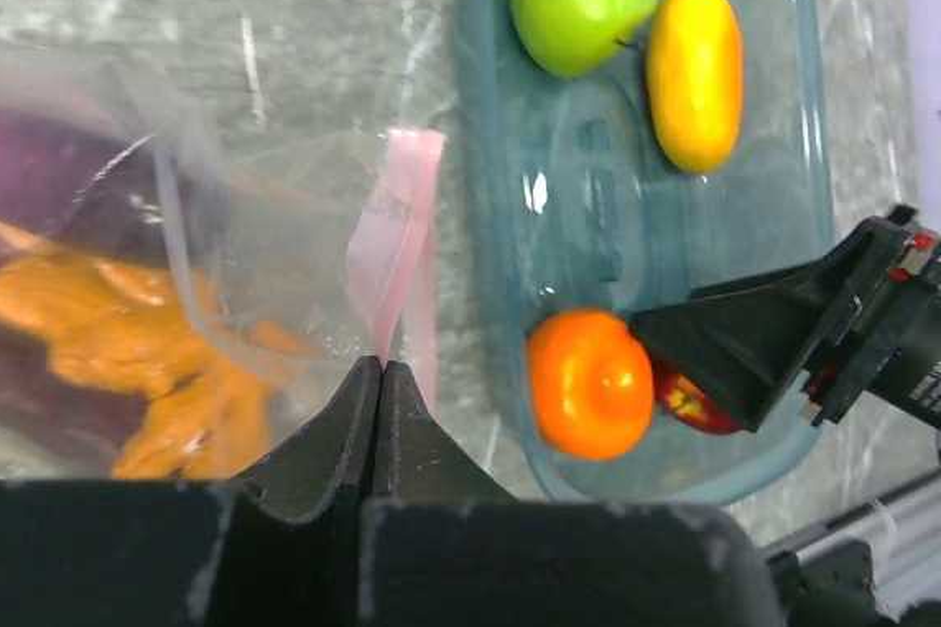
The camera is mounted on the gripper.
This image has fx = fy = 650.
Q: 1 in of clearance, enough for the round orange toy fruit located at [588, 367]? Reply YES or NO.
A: NO
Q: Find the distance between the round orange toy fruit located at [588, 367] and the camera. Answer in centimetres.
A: 35.1
